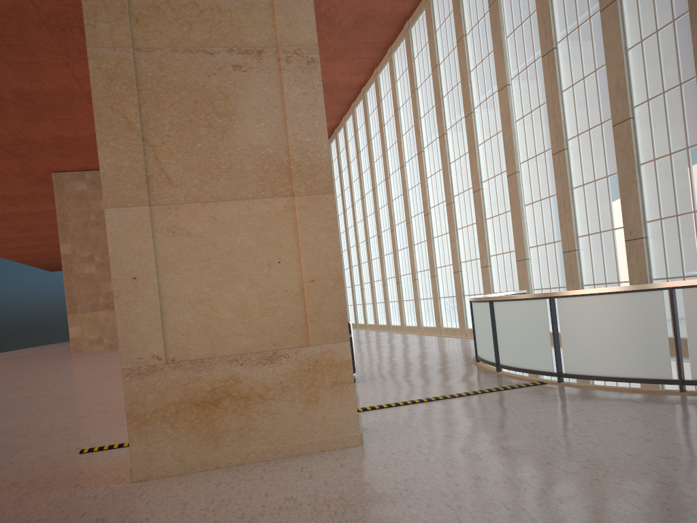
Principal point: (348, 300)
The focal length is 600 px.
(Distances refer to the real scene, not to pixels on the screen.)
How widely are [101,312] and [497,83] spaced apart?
4608 centimetres

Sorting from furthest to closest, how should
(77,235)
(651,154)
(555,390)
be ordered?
(77,235) → (651,154) → (555,390)

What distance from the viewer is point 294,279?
325 inches

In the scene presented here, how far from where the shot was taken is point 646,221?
17.4 metres

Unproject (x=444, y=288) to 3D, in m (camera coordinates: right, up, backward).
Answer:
(5.26, 0.69, -32.92)

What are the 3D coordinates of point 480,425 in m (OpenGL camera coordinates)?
(1.93, -1.81, -8.80)

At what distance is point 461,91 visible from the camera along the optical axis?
28.4 meters

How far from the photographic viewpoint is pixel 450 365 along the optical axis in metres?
16.3

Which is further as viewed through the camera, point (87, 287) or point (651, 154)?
point (87, 287)

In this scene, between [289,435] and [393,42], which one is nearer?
[289,435]

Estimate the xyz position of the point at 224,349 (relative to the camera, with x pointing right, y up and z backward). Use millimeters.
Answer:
(-1655, -639, -8025)

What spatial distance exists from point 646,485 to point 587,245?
16064mm

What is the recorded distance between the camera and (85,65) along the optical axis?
34987 mm

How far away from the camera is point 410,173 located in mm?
36260

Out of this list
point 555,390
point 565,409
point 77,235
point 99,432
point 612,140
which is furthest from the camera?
point 77,235

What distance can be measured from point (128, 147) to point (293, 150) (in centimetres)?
214

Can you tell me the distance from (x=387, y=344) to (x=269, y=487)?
770 inches

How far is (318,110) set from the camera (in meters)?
8.37

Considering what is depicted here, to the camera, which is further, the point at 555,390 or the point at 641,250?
the point at 641,250

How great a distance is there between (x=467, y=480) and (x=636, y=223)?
14133 millimetres

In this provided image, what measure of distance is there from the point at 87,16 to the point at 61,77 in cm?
3331

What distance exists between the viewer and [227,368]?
26.2 ft

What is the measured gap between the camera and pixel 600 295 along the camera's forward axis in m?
10.6
